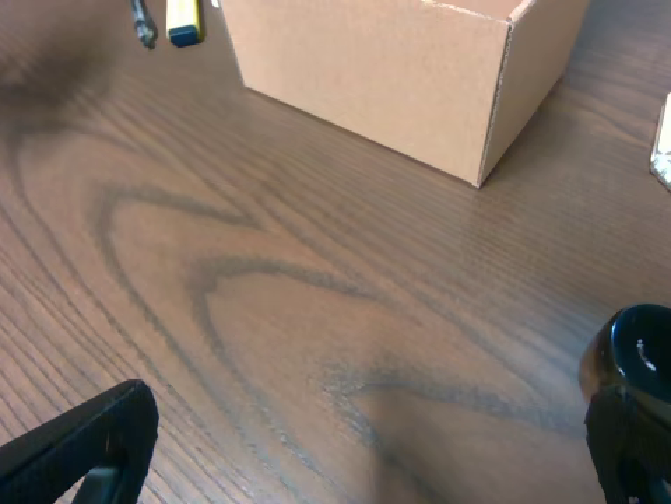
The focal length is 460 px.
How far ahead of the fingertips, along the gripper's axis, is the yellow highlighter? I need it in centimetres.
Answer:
34.2 cm or so.
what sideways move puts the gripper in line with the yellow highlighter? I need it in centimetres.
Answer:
From here, 15.6 cm left.
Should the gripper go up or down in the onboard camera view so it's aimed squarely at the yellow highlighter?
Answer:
The answer is up.
